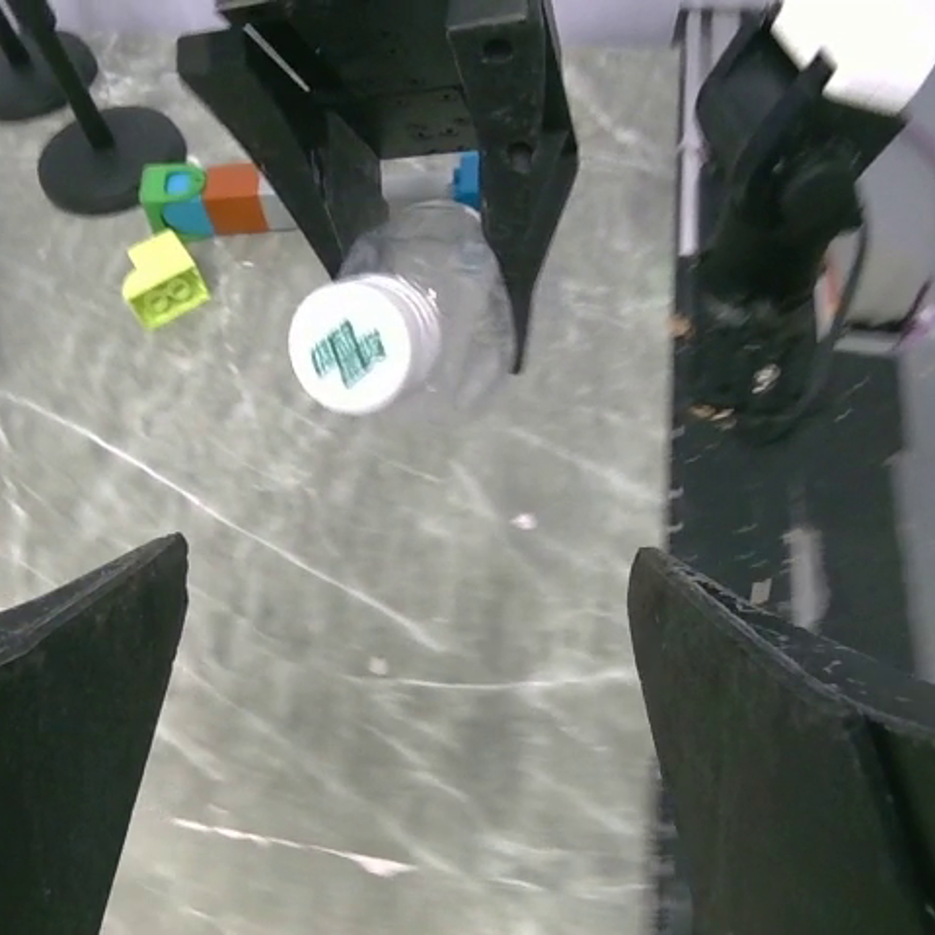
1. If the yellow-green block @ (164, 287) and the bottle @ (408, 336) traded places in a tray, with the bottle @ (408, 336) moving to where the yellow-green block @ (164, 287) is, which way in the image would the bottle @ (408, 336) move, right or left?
Left
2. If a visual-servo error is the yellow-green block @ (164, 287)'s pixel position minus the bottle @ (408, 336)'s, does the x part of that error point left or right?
Left
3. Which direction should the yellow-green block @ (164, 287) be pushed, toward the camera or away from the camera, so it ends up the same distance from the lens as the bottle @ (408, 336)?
Toward the camera
